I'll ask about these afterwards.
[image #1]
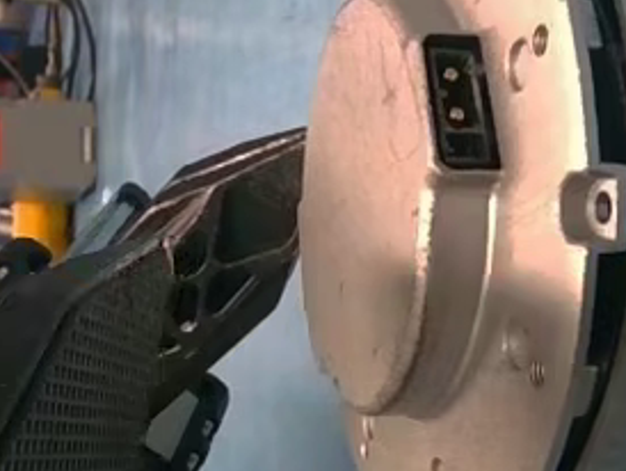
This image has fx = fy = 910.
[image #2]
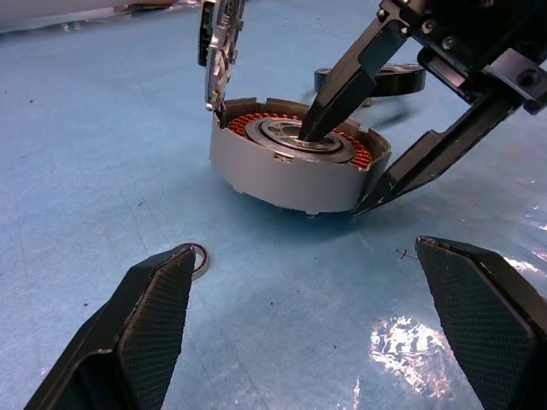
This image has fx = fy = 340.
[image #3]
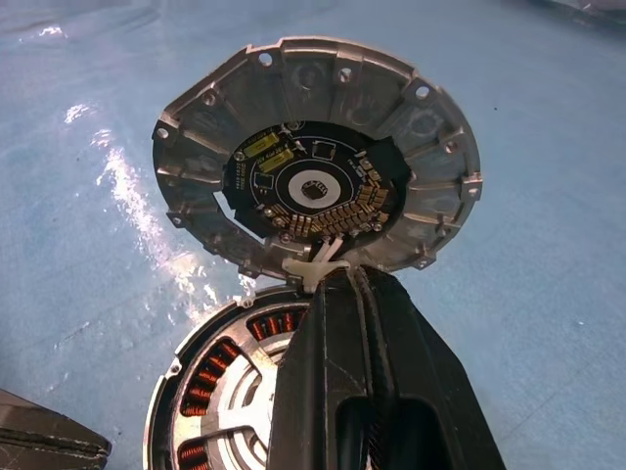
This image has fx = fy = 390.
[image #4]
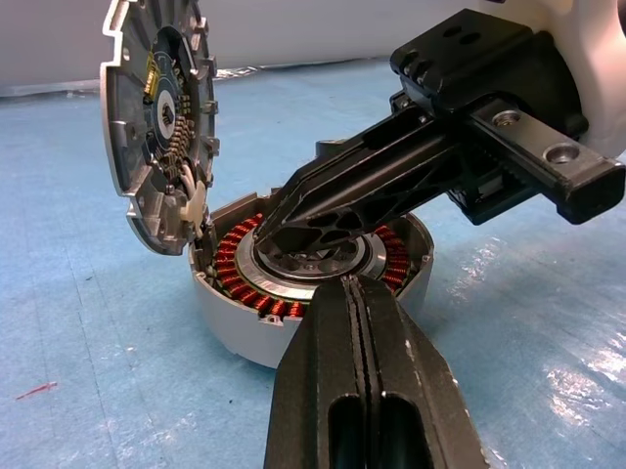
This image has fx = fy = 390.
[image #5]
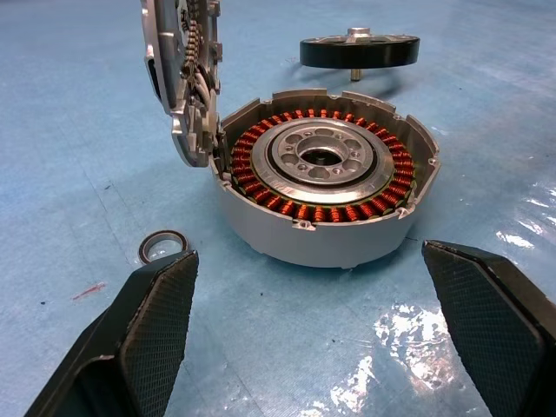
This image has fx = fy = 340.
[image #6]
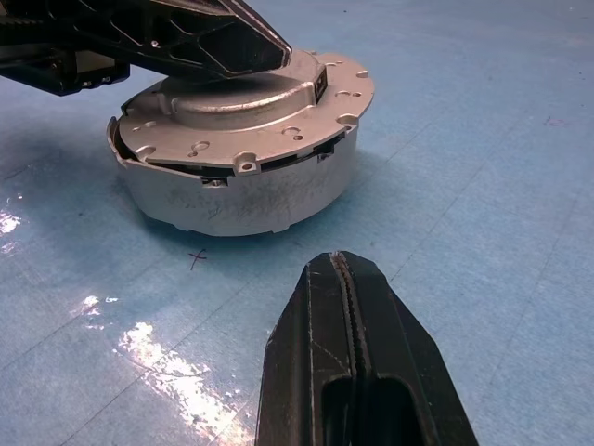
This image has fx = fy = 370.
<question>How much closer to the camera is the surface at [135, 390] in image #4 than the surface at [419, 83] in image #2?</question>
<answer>11.7 centimeters.</answer>
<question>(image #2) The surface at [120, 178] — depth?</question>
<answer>21.5 centimeters.</answer>
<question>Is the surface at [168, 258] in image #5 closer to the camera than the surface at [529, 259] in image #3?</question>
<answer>Yes.</answer>
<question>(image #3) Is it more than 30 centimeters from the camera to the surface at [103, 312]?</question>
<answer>No.</answer>
